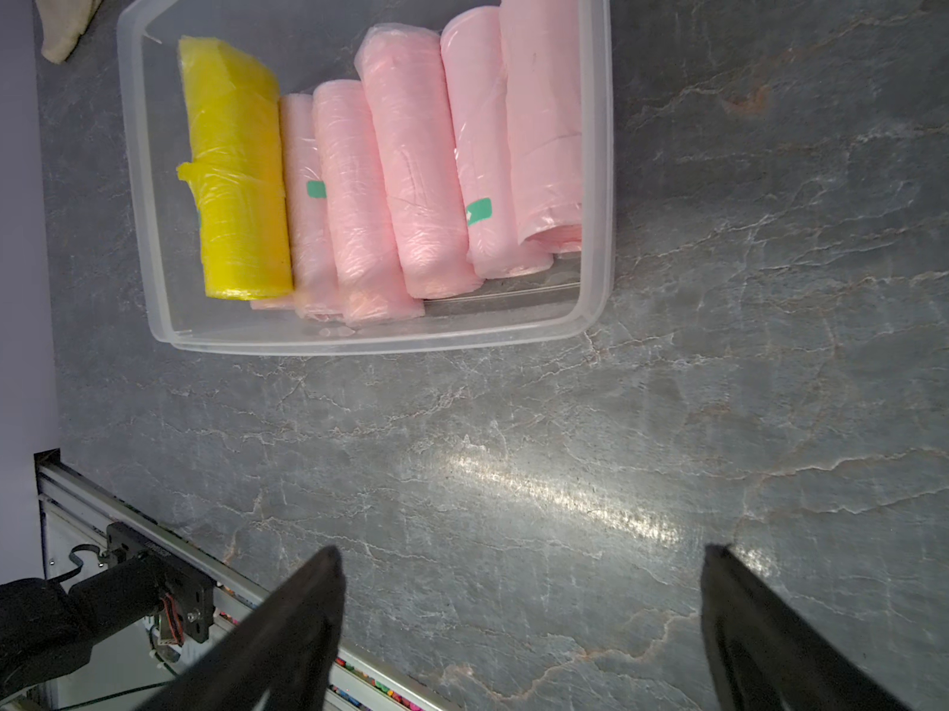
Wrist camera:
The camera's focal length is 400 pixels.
Q: If the end effector should aim straight at the pink cylindrical plastic trash-bag roll near (370, 279), what in-plane move is needed?
A: 0.090m left, 0.014m up
Q: If the end effector should aim straight at the yellow roll near (232, 173), what in-plane move is needed?
A: 0.167m left, 0.069m up
Q: If the end effector should aim straight at the green label near (481, 208), what in-plane move is needed?
A: 0.021m left, 0.054m up
Q: Along the approach direction, how far is the green label near (481, 208) past the fingertips?
A: 0.158m
Q: What's the depth of the yellow roll near (232, 173) in this frame?
A: 0.230m
